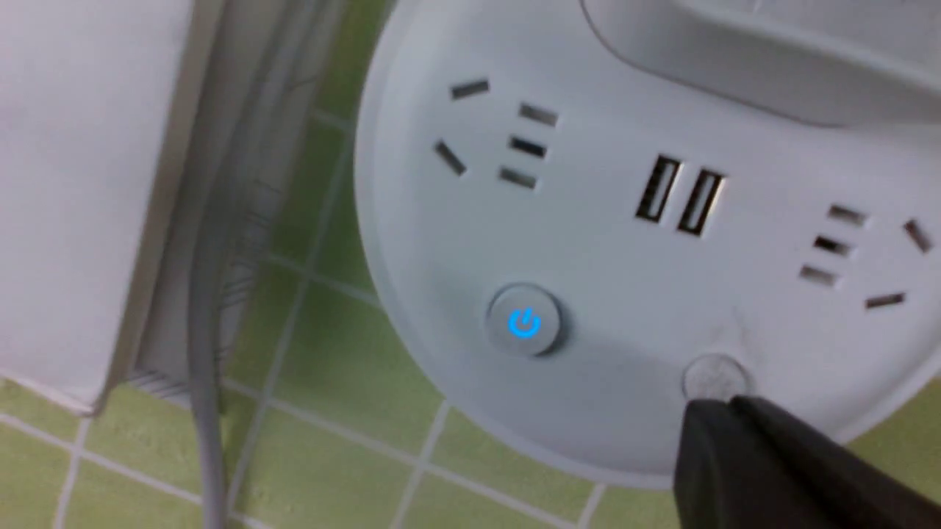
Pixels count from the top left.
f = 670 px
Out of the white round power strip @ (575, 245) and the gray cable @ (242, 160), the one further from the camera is the gray cable.
